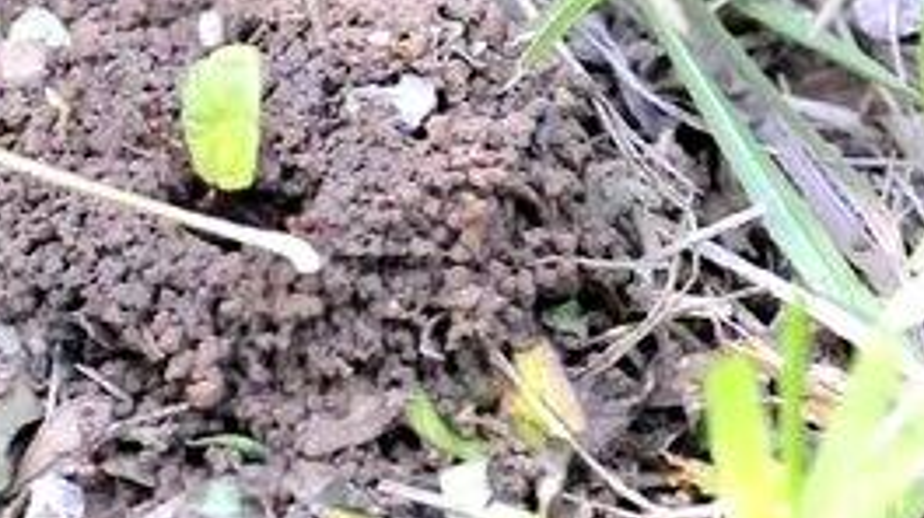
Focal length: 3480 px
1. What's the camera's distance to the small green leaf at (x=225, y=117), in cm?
around 40.8 cm
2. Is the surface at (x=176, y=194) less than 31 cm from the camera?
no
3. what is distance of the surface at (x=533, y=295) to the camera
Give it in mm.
around 409 mm
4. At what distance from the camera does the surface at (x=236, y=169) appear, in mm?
around 405 mm
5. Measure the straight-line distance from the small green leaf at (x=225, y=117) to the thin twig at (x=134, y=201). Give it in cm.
around 1.5 cm
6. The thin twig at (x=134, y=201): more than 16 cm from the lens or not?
yes
